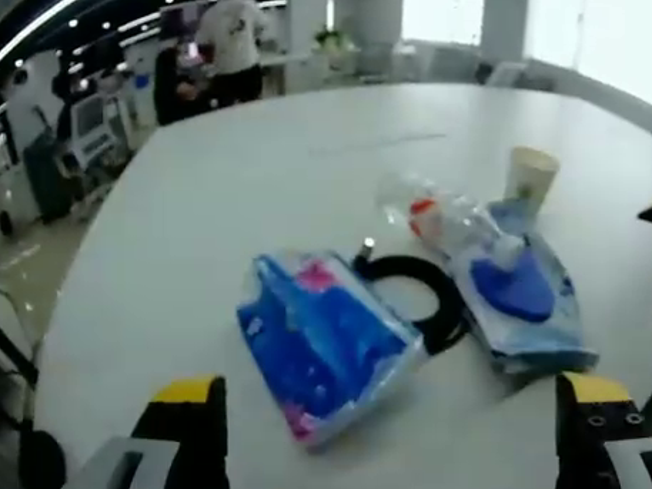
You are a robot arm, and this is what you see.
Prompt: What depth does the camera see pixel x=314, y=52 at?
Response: 280.2 centimeters

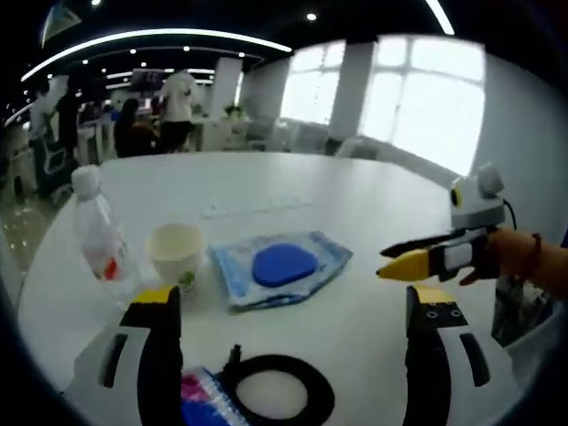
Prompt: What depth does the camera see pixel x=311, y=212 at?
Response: 48.7 centimeters

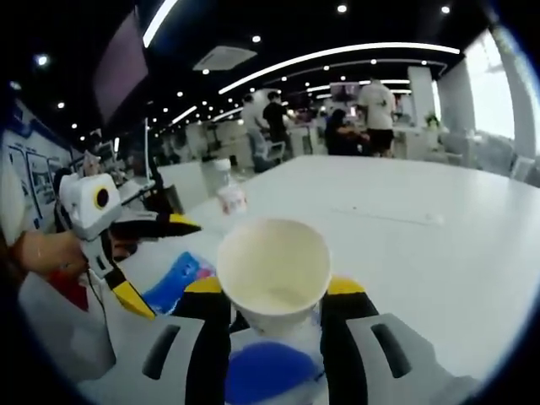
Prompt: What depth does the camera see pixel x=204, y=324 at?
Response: 5.3 centimeters

